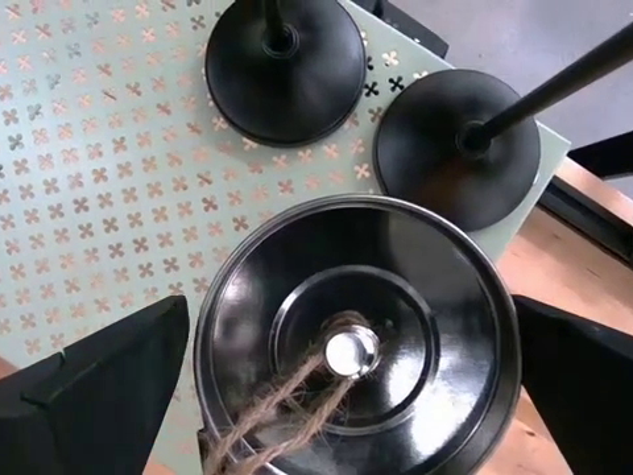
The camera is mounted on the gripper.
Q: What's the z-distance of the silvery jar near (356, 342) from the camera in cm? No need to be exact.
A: Roughly 9 cm.
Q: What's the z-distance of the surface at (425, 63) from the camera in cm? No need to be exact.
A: Roughly 19 cm.
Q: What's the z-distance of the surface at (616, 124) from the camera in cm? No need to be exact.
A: Roughly 106 cm.
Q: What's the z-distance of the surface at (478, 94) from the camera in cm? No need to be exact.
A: Roughly 17 cm.
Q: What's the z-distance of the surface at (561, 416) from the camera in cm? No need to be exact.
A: Roughly 9 cm.
